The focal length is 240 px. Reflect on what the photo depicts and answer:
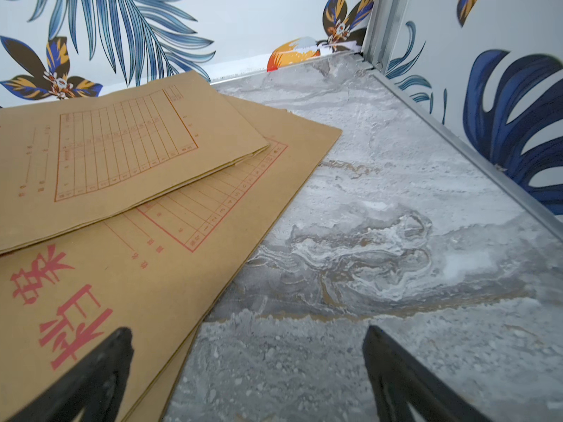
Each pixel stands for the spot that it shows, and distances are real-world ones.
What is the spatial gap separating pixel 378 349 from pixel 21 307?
22.8 cm

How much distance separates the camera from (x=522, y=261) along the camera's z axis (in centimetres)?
18.2

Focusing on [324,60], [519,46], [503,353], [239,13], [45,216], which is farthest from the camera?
[324,60]

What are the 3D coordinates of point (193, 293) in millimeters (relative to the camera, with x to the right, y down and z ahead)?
(-63, 54, 160)

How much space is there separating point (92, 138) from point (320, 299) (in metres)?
0.300

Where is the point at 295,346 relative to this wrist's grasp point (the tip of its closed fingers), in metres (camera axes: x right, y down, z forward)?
(0.020, 0.027, 0.051)

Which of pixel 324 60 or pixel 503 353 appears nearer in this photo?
pixel 503 353

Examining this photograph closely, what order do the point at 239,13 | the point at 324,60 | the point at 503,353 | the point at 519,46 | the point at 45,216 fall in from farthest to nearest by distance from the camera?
the point at 324,60
the point at 239,13
the point at 519,46
the point at 45,216
the point at 503,353

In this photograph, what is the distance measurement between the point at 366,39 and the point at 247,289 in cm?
40.8

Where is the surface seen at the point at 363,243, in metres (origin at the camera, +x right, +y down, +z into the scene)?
(0.060, 0.023, 0.189)

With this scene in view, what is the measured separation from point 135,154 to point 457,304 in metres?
0.297

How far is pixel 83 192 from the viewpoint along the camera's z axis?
0.201m

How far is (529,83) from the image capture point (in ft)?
0.748

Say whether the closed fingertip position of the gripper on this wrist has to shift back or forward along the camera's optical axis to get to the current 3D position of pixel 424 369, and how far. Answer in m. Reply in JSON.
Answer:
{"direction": "back", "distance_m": 0.019}

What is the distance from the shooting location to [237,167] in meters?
0.233

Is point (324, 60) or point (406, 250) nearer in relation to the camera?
point (406, 250)

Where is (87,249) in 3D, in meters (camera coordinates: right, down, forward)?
(-0.160, 0.030, 0.174)

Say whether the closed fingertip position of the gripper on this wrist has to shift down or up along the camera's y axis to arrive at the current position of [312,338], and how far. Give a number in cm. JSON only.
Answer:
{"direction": "down", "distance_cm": 2.4}

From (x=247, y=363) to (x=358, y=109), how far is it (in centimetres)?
28.2

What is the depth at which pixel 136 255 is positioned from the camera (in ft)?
0.569

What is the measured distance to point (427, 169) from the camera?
23.8cm

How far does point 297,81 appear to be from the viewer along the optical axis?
0.353 metres

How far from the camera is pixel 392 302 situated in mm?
163

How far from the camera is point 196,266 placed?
0.172 m

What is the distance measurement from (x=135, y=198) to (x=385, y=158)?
0.787 ft

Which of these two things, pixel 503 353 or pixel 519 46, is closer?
pixel 503 353

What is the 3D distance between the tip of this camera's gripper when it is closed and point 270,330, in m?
0.060
